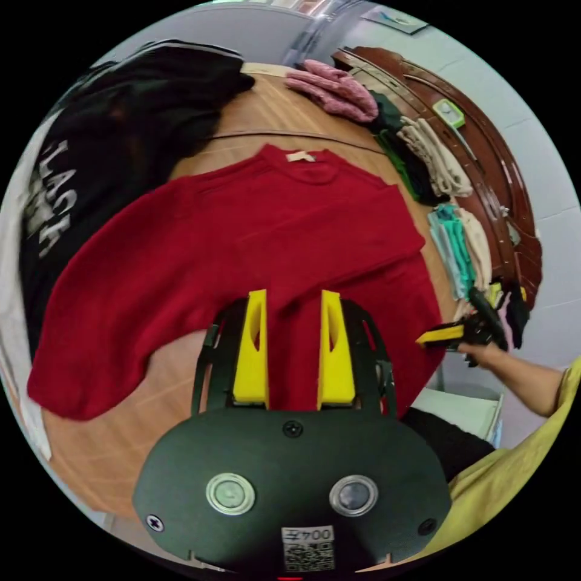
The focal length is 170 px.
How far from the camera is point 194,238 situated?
209 mm

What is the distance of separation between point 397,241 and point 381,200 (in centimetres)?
11.5

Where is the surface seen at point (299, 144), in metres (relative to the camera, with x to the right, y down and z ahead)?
(0.017, -0.365, 0.313)

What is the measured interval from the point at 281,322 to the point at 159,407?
0.755 feet

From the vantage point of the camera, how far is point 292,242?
10.49 inches

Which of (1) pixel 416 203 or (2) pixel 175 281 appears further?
(1) pixel 416 203

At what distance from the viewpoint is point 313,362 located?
0.834 ft

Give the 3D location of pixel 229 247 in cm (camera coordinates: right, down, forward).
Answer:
(-9.0, -7.0, 22.8)

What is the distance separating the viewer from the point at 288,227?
0.880 feet

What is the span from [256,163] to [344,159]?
241mm

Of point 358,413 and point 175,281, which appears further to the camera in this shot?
point 175,281

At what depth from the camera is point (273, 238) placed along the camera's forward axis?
0.840 feet

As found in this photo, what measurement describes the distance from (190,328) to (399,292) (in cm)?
40.6

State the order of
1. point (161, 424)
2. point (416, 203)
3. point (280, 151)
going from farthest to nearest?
point (416, 203), point (280, 151), point (161, 424)

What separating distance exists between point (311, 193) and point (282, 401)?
0.37 metres

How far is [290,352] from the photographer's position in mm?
245

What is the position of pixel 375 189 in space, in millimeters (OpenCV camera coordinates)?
(221, -284, 368)

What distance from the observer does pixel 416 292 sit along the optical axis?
0.37 meters

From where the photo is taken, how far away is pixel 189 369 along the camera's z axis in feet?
0.66

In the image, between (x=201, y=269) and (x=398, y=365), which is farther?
(x=398, y=365)

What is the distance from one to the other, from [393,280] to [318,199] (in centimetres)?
23.7

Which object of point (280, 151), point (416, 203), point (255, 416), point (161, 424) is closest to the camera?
point (255, 416)

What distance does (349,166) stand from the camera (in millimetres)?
344
